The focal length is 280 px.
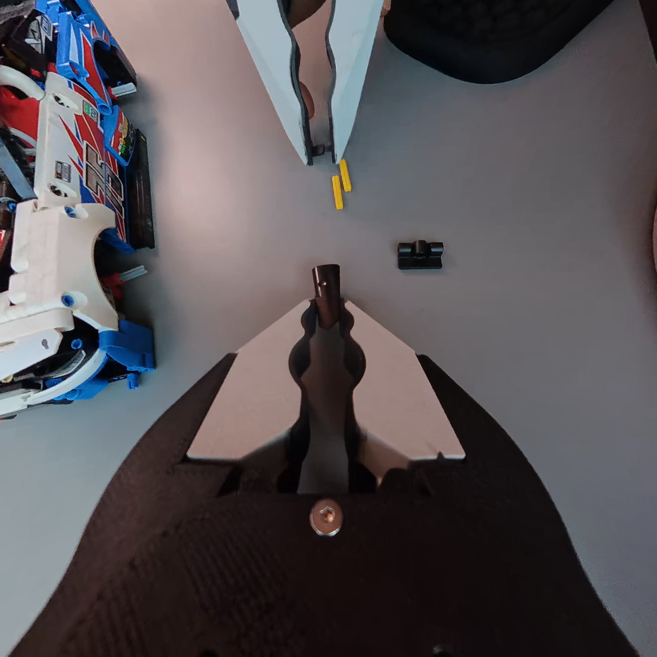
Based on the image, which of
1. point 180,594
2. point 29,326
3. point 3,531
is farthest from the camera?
point 3,531

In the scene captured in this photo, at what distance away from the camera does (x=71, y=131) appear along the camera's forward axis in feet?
0.506

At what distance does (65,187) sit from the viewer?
143 millimetres

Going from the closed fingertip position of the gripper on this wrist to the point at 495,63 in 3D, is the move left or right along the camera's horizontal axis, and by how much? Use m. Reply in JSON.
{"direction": "right", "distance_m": 0.108}

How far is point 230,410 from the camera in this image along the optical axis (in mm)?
75

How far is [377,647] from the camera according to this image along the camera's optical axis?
0.037 meters

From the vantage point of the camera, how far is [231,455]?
0.064 metres

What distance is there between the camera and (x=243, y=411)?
7.5 centimetres

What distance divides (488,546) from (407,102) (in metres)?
0.243

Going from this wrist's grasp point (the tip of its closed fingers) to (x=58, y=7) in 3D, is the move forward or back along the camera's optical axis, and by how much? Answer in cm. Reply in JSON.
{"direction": "forward", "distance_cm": 2.3}

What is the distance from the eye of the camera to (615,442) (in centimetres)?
12.6

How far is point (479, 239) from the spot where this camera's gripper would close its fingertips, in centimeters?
9.5

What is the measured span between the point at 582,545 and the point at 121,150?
0.329 meters

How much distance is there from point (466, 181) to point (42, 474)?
0.291 metres

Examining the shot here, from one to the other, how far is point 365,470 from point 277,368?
0.079 metres

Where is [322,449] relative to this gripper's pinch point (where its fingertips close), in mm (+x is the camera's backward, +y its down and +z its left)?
(15, 75, 3)

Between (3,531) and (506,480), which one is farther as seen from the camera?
(3,531)

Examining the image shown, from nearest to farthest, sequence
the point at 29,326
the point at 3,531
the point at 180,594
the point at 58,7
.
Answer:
the point at 180,594 < the point at 29,326 < the point at 3,531 < the point at 58,7

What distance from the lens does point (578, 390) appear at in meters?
0.133

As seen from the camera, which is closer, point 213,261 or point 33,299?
point 33,299

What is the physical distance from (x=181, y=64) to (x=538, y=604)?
347 mm

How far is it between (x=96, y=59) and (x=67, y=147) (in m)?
0.113

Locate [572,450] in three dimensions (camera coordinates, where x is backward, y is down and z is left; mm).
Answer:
(-127, 56, -113)

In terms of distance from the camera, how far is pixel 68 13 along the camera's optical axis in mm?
171

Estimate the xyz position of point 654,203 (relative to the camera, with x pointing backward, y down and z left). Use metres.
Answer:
(-0.154, -0.070, -0.183)

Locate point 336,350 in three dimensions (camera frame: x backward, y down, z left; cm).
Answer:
(-15.0, 1.2, -0.4)

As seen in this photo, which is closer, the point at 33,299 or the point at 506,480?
the point at 506,480
